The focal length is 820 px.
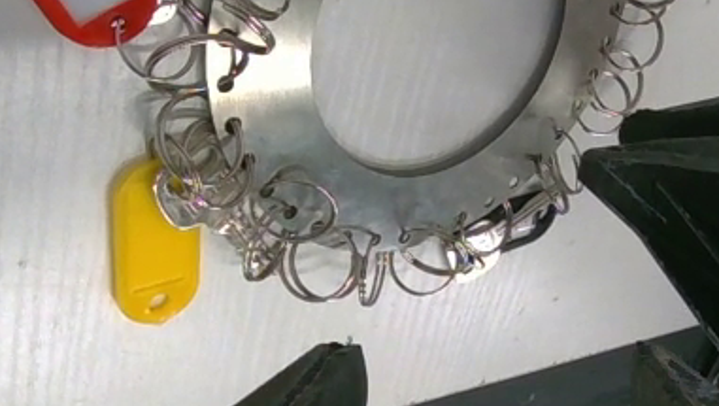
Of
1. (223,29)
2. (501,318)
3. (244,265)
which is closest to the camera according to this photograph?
(223,29)

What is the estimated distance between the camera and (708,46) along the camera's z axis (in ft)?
0.92

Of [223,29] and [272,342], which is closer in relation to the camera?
[223,29]

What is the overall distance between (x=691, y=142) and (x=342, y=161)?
91mm

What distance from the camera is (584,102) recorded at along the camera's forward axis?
0.847 feet

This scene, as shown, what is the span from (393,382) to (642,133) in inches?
4.91

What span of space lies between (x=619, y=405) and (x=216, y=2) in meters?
0.31

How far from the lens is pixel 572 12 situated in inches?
9.21

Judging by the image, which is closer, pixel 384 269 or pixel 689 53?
pixel 384 269

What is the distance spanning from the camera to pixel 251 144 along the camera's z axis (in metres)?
0.20

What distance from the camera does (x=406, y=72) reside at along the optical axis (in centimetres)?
21.6

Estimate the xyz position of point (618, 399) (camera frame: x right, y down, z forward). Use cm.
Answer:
(13.2, 10.0, 40.0)

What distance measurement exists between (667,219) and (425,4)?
3.24 inches

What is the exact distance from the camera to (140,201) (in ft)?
0.64

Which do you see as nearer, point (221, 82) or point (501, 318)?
point (221, 82)

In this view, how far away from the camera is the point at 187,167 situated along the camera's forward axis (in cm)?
19.7

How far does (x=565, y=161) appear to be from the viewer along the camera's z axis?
0.27 m

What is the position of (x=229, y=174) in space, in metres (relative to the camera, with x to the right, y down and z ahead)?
(-0.030, -0.006, 0.204)

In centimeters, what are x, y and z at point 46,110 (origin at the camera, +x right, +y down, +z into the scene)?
(-6.0, -1.8, 17.5)

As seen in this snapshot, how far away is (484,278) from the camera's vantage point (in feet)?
0.93

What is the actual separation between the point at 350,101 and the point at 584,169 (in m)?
0.07

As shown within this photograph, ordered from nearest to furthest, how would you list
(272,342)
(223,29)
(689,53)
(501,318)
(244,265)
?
(223,29), (244,265), (272,342), (689,53), (501,318)

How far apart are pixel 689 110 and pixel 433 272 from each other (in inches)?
3.76
